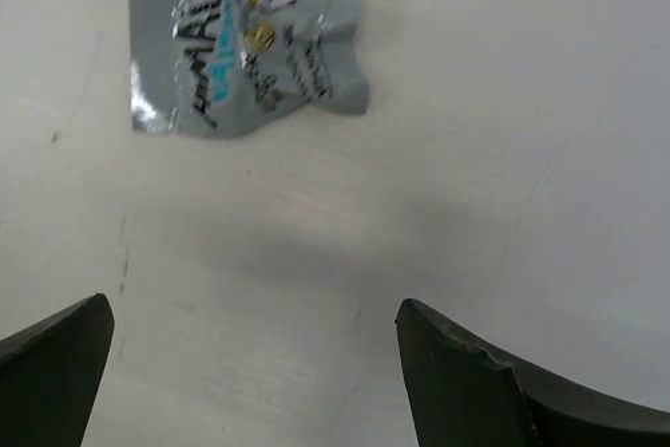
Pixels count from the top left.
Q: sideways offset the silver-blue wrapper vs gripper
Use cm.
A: left: 0.8 cm
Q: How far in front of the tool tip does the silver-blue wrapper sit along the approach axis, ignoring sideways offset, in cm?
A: 12.2 cm
